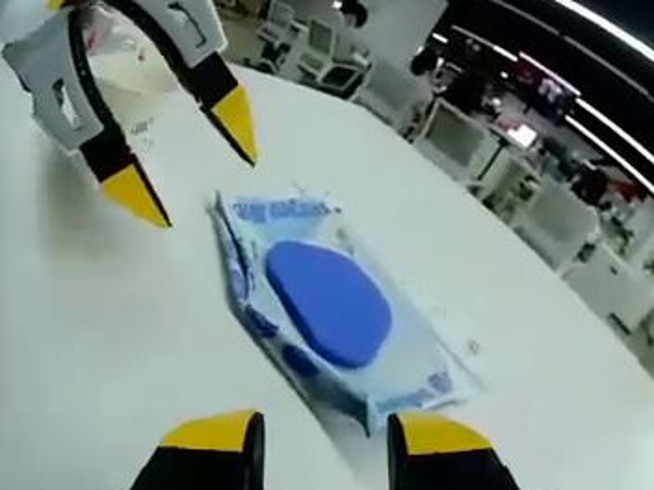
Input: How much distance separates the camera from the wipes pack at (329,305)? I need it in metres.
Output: About 0.261 metres.
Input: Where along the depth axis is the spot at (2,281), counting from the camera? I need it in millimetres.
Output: About 153 millimetres.
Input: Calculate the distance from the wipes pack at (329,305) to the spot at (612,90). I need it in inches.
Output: About 208.2 inches.
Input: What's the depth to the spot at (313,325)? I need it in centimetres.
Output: About 24.1 centimetres.
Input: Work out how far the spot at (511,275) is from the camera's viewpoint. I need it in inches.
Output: About 22.7 inches.
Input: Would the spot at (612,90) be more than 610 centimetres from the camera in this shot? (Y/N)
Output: N.
